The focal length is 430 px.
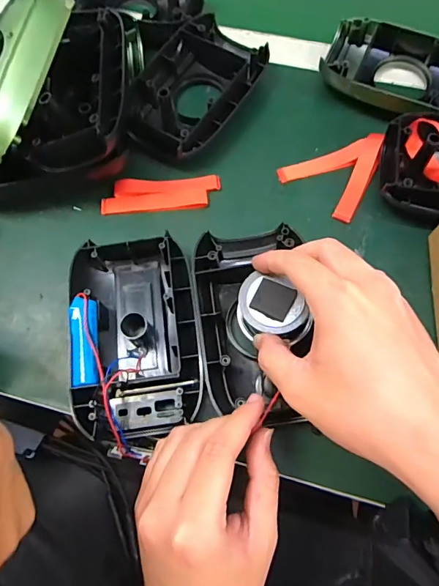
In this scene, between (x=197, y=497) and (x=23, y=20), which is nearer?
(x=197, y=497)

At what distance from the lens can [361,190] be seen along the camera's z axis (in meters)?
0.393

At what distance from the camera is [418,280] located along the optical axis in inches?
14.50

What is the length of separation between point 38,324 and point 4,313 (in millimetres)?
31

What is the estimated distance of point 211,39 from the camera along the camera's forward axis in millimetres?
439

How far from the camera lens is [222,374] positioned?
331 mm

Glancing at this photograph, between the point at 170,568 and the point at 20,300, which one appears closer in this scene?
the point at 170,568

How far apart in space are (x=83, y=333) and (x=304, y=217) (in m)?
0.217

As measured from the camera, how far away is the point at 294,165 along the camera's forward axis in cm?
40.7

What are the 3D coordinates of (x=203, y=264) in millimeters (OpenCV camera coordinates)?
(-13, -23, 343)

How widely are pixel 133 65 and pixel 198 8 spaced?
4.17 inches

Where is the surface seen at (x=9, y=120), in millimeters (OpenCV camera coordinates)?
(-165, -136, 335)

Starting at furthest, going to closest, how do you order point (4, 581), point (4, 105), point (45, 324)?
point (4, 581), point (45, 324), point (4, 105)

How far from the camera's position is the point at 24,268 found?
38.7 cm

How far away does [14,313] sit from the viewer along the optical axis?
14.74 inches

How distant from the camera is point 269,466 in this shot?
0.261 m

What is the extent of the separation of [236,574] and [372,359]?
136mm

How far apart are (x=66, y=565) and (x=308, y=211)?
450 millimetres

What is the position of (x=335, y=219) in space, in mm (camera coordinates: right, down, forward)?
(106, -67, 390)

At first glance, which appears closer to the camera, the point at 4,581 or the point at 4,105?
the point at 4,105

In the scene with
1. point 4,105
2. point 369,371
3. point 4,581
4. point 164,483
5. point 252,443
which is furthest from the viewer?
point 4,581

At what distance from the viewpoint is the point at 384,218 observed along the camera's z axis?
1.279ft

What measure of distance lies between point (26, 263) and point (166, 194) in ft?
0.468
